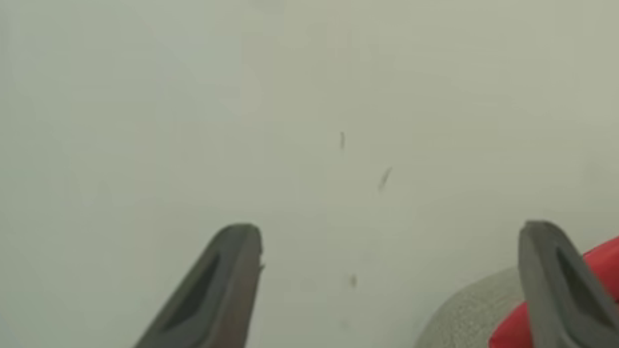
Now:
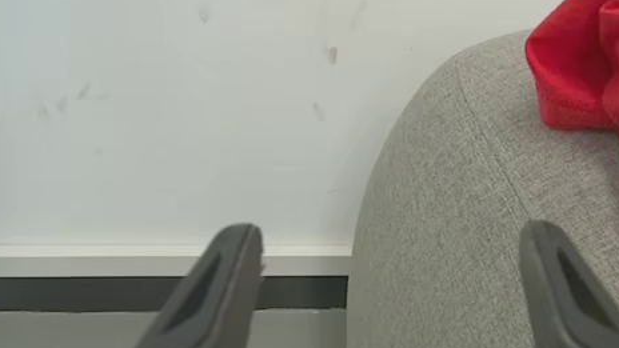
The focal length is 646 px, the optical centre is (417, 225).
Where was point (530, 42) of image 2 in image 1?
[492, 338]
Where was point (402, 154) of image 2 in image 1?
out of view
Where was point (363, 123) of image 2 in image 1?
[386, 332]
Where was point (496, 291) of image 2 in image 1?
out of view
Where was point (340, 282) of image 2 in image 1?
out of view
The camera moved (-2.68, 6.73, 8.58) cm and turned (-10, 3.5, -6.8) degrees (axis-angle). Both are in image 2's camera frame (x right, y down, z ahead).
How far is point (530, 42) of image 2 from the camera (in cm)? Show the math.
In image 1: (492, 338)
Lens distortion: small
Corrected for the turn = (492, 338) rotated by (10, -3.5, 6.8) degrees = (444, 230)
Parallax in y = 230 - 42 = 188 px
Pixels from centre = 230 - 225 = 5 px
Depth = (focal length × move down - pixels from centre × move ahead) / parallax = (646 × 6.73 - 5 × 8.58) / 188 = (4347.58 - 42.9) / 188 = 4304.68 / 188 = 22.9 cm
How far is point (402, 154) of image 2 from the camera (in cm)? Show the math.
In image 1: out of view, so can't triangulate
Depth ≈ 31.5 cm
